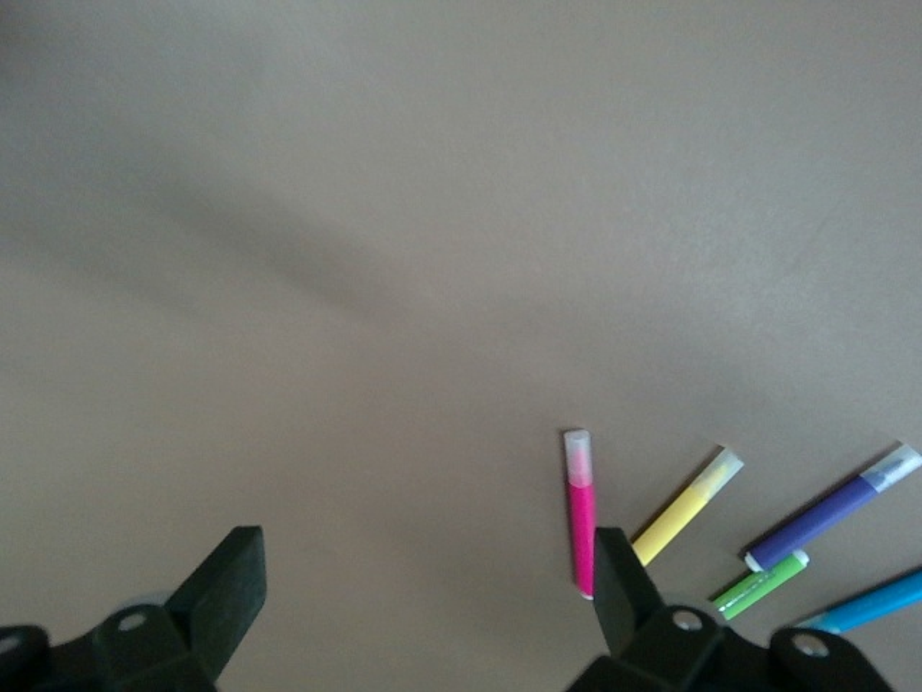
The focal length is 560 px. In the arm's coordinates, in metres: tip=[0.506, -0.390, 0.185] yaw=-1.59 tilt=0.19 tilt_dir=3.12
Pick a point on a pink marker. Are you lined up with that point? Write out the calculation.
Pink marker: pixel (578, 447)
Where the gripper would land: (447, 366)
Offset right in the image ≈ 0.083 m
Offset up in the image ≈ -0.055 m
Image right, in the arm's axes = (cos(yaw), sin(yaw)) = (cos(-1.59), sin(-1.59)) = (-0.019, -1.000)
Image up, in the arm's axes = (-sin(yaw), cos(yaw)) = (1.000, -0.019)
Move = offset right × image right + offset up × image up = 0.083 × (-0.019, -1.000) + (-0.055) × (1.000, -0.019) = (-0.057, -0.082) m
Goal = tip + move = (0.506, -0.390) + (-0.057, -0.082) = (0.449, -0.472) m
Distance to move = √((-0.057)² + (-0.082)²) = 0.100 m
Lined up (within 0.02 m)? 0.100 ≥ 0.02, so no
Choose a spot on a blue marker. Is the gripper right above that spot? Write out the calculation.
Blue marker: pixel (898, 591)
Where the gripper would land: (447, 366)
Offset right in the image ≈ 0.316 m
Offset up in the image ≈ -0.175 m
Image right, in the arm's axes = (cos(yaw), sin(yaw)) = (cos(-1.59), sin(-1.59)) = (-0.019, -1.000)
Image up, in the arm's axes = (-sin(yaw), cos(yaw)) = (1.000, -0.019)
Move = offset right × image right + offset up × image up = 0.316 × (-0.019, -1.000) + (-0.175) × (1.000, -0.019) = (-0.181, -0.313) m
Goal = tip + move = (0.506, -0.390) + (-0.181, -0.313) = (0.325, -0.703) m
Distance to move = √((-0.181)² + (-0.313)²) = 0.362 m
Lined up (within 0.02 m)? 0.362 ≥ 0.02, so no
